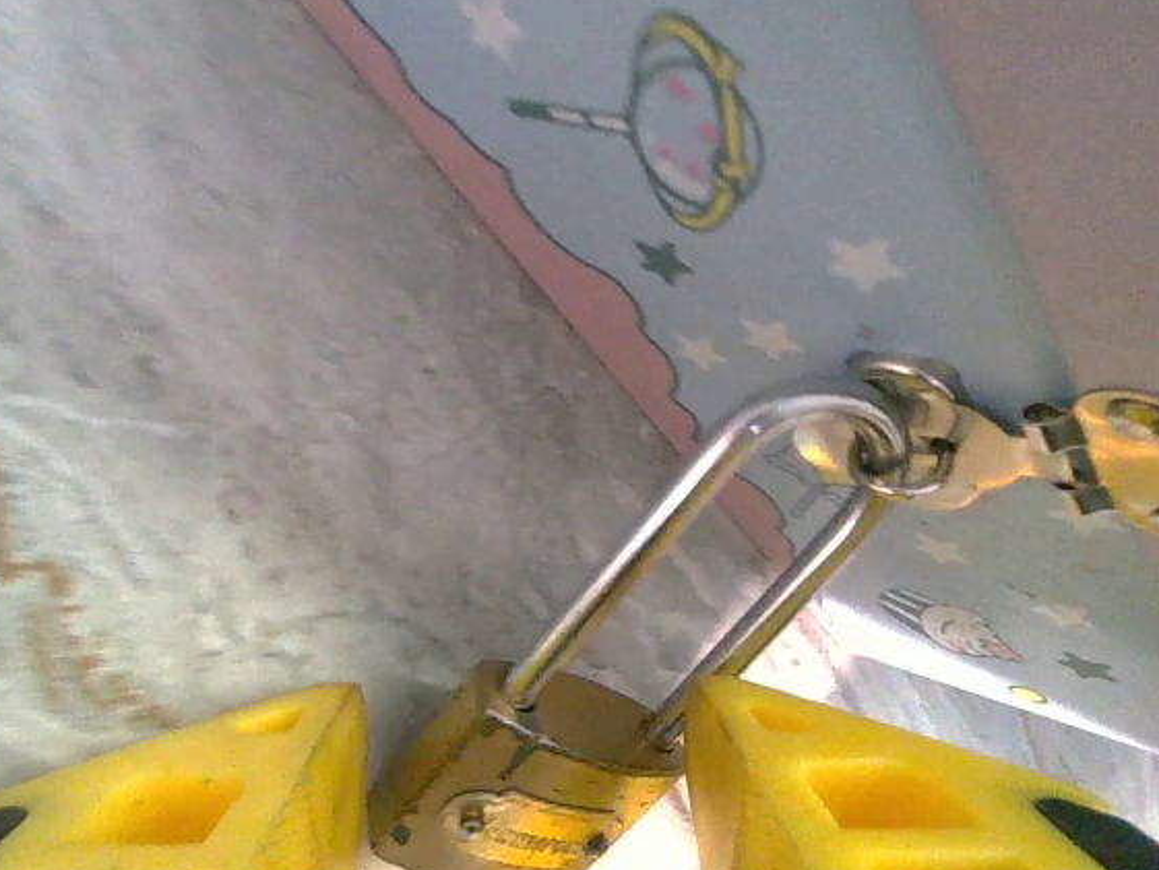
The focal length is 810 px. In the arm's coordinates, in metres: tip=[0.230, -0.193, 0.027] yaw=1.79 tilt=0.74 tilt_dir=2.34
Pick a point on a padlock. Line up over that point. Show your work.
Padlock: at (523, 823)
Going straight down, the gripper lands at: (521, 723)
Offset right in the picture ≈ -0.002 m
Offset up in the picture ≈ -0.010 m
Picture right, in the arm's axes = (cos(yaw), sin(yaw)) = (cos(1.79), sin(1.79)) = (-0.217, 0.976)
Picture up, in the arm's axes = (-sin(yaw), cos(yaw)) = (-0.976, -0.217)
Move = offset right * picture right + offset up * picture up = -0.002 * (-0.217, 0.976) + (-0.010) * (-0.976, -0.217) = (0.010, 0.000) m
Target = tip + move = (0.230, -0.193) + (0.010, 0.000) = (0.240, -0.193) m
Distance to move = sqrt(0.010^2 + 0.000^2) = 0.010 m
Already lined up (within 0.02 m)? 0.010 < 0.02, so yes
